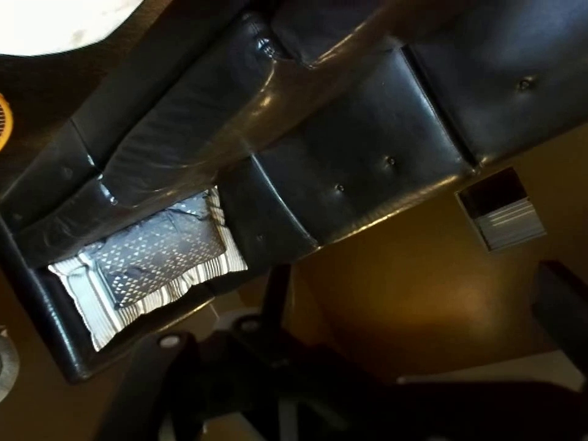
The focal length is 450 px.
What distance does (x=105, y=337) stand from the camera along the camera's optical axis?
151.6 cm

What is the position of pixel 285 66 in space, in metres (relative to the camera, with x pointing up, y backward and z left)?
(0.247, -0.726, 0.013)

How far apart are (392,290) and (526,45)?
294.6cm

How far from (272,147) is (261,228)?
1.035ft

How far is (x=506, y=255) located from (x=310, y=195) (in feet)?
7.73

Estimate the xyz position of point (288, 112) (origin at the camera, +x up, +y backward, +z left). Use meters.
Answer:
(0.227, -0.950, 0.011)

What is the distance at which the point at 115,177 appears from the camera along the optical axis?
1044 mm

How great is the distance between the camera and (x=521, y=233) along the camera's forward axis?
10.103 feet

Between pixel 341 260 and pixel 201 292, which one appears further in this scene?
pixel 341 260

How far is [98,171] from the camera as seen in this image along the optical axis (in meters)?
1.07

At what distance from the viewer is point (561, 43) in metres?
0.95

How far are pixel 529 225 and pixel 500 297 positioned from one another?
0.66 m

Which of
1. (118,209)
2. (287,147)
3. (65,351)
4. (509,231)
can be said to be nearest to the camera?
(118,209)

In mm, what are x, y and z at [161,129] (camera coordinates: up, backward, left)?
(178, -906, 258)

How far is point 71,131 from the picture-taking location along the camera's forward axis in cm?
104.5

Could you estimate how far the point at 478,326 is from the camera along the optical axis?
3.57 meters

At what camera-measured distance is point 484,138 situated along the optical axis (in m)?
1.11

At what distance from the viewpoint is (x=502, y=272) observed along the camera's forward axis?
3.27 meters

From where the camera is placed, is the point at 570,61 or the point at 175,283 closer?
the point at 570,61

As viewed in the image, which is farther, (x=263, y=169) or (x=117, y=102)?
(x=263, y=169)

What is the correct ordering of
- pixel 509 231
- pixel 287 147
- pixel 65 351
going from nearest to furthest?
1. pixel 287 147
2. pixel 65 351
3. pixel 509 231

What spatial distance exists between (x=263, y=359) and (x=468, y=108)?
3.705 feet

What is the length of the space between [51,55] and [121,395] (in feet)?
1.27
